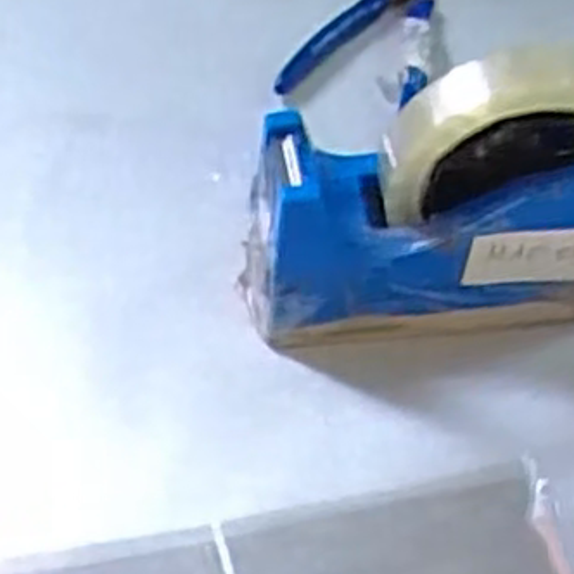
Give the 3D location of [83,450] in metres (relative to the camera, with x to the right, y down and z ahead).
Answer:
(-0.083, 0.066, 0.456)

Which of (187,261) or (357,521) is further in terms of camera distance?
(187,261)

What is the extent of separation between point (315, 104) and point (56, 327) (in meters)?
0.166

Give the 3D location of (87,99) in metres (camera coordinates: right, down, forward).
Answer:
(-0.097, -0.090, 0.570)

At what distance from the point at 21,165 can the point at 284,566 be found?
236mm

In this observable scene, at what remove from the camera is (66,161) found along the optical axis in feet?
1.798

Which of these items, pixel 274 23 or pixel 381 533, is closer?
pixel 381 533

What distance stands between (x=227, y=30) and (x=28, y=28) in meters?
0.101

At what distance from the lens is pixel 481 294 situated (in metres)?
0.476

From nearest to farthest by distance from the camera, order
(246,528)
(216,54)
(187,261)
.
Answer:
(246,528) < (187,261) < (216,54)

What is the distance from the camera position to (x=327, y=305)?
471mm

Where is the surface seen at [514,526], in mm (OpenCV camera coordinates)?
(90, 94, 439)

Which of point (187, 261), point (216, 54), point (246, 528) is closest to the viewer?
point (246, 528)

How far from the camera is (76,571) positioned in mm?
427

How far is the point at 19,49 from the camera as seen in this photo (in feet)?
1.930

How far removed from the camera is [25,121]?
560 mm

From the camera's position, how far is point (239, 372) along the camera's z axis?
1.577ft

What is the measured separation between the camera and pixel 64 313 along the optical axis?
19.68 inches

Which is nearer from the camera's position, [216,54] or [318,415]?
[318,415]

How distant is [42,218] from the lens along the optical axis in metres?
0.529

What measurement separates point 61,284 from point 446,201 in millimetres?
174

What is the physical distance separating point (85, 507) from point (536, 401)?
0.622 feet
